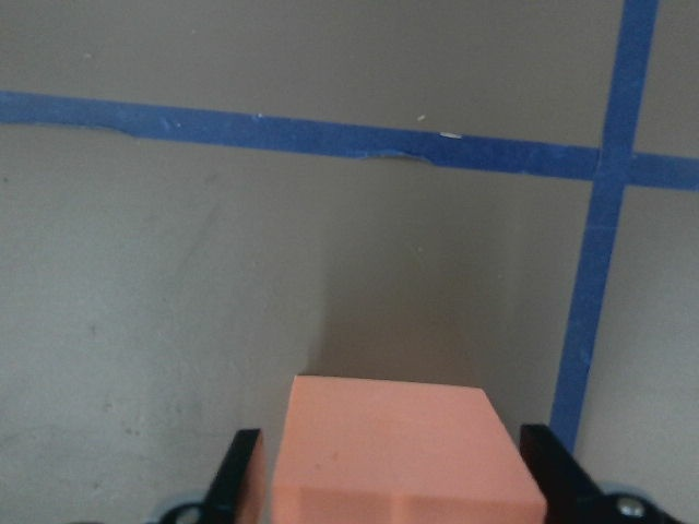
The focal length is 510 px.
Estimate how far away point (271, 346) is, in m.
0.17
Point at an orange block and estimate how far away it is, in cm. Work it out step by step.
Position in the image: (377, 452)
Endpoints: (280, 450), (516, 450)
Span in pixels = 516 - 280 = 236 px
True span ≈ 5.9 cm
Depth = focal length × true span / span in pixels = 510 × 5.9 / 236 = 12.8 cm
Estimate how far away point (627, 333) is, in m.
0.17
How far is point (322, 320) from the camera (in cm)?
16.4
